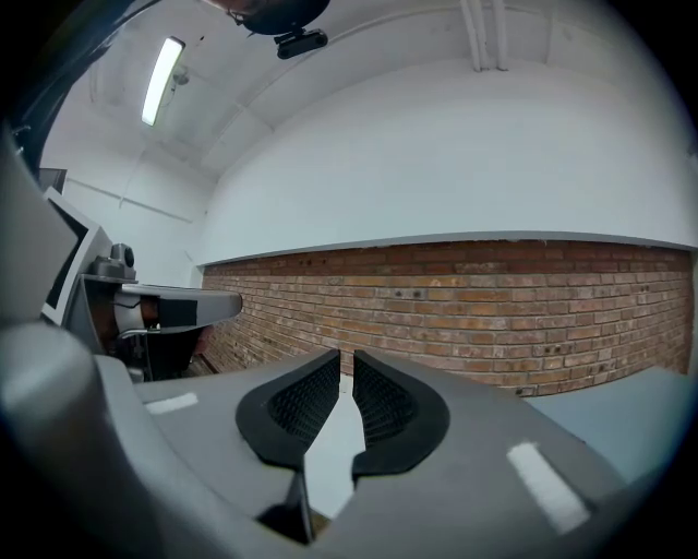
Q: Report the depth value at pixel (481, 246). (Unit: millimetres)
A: Somewhere near 580 millimetres.
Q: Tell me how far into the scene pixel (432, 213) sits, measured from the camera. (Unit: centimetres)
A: About 57.5 centimetres from the camera.
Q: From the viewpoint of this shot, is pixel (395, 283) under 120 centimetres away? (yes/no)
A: Yes
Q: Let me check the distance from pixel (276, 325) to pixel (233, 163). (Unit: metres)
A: Estimated: 2.758 metres.
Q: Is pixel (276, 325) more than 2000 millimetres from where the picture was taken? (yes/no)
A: No
